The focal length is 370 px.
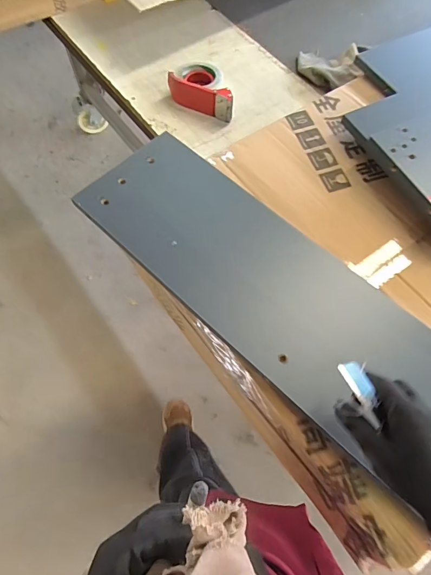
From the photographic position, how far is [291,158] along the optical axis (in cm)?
61.9

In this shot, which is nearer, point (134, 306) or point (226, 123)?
point (226, 123)

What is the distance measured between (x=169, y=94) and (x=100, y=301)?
0.759 meters

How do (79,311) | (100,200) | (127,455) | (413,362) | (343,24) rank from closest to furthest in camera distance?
(413,362)
(100,200)
(343,24)
(127,455)
(79,311)

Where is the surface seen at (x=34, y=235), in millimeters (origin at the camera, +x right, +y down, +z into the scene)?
(-706, -204, 1437)

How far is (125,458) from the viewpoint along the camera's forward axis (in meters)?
1.200

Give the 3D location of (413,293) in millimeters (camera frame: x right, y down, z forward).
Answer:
(282, 8, 524)

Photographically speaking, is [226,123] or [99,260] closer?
[226,123]

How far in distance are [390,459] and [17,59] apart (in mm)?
2172

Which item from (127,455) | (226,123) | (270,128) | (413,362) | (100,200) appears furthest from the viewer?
(127,455)

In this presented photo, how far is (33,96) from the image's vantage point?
1.675 meters

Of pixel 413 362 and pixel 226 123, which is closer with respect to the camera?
pixel 413 362

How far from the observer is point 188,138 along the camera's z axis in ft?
2.560

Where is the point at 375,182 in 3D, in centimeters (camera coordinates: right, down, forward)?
(26.1, -17.1, 60.1)

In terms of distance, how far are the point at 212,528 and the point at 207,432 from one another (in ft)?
3.212

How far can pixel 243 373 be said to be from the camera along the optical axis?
0.488m

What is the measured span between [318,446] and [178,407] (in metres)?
0.744

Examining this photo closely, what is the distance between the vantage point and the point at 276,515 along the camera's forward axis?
596mm

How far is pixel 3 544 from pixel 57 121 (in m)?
1.580

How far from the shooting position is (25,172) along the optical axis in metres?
1.554

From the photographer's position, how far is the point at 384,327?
0.505 meters

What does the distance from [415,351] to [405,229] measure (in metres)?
0.194

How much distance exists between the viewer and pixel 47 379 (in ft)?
4.090
